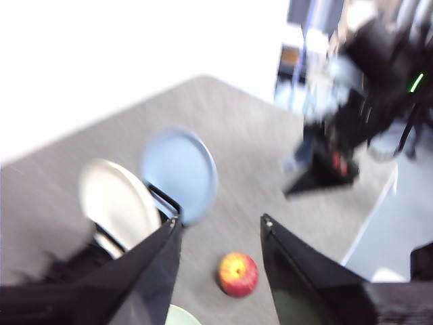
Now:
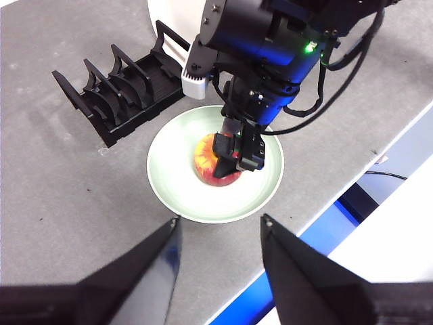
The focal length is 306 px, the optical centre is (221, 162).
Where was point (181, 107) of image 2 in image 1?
hidden
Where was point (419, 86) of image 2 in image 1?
hidden
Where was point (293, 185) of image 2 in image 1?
out of view
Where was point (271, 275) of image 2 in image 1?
on the gripper
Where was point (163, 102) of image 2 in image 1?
hidden
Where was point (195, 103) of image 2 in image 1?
hidden
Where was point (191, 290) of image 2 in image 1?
out of view
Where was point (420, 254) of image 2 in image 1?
out of view
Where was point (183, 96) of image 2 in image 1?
hidden
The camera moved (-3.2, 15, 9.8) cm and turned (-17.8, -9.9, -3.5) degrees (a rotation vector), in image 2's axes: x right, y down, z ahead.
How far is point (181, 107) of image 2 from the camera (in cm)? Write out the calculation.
Match in image 1: hidden, so can't triangulate
Depth ≈ 53.2 cm
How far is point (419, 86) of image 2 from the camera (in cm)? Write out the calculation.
Match in image 1: hidden, so can't triangulate
Depth ≈ 53.9 cm
